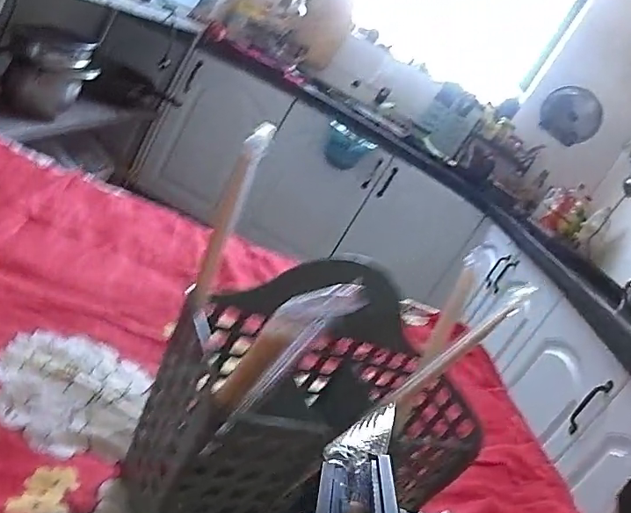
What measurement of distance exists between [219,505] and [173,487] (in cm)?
2.9

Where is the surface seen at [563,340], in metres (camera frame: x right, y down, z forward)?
(0.550, 0.172, 1.106)

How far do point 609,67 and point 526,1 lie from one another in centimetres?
51.5

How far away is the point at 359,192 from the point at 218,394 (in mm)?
1835

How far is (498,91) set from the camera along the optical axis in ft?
8.056

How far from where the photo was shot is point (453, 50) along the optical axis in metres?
2.428

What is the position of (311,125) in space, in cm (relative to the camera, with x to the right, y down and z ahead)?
(-1.7, -48.2, 194.6)

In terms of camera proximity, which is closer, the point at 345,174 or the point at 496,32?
the point at 345,174

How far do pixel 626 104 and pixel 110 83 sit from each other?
2285mm

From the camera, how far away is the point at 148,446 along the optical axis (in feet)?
0.850

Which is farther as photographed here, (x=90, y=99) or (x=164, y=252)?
(x=90, y=99)

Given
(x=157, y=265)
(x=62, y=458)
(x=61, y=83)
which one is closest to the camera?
(x=62, y=458)

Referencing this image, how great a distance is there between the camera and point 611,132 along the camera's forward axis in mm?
2341

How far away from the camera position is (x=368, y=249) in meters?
2.073

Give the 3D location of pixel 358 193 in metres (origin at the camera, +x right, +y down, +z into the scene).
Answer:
(0.155, -0.235, 2.006)

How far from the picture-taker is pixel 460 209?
1997mm

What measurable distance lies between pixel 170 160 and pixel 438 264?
110.6 centimetres

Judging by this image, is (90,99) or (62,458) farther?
(90,99)

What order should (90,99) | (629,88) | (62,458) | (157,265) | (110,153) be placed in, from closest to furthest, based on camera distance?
(62,458), (157,265), (90,99), (110,153), (629,88)

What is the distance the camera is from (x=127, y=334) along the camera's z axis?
0.392 m

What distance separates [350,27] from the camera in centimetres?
232.8

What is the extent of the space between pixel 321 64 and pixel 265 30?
304 millimetres

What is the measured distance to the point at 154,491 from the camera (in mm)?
238
